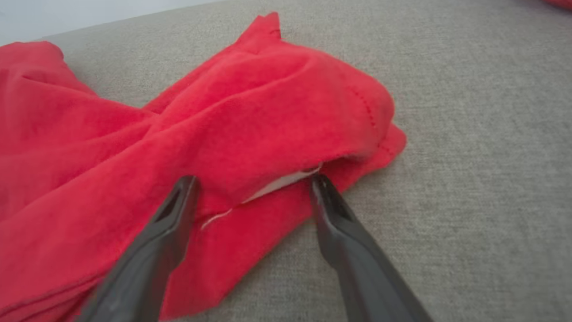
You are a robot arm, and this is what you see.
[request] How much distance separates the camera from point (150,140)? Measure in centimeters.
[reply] Estimated at 10 cm.
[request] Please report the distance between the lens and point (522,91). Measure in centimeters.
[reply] That's 14 cm.
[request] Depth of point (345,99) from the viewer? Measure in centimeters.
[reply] I'd estimate 10 cm.
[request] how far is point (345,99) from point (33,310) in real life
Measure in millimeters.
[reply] It comes to 134 mm.
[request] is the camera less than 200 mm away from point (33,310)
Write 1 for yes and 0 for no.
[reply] 1
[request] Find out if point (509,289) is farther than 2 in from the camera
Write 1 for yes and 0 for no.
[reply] 1
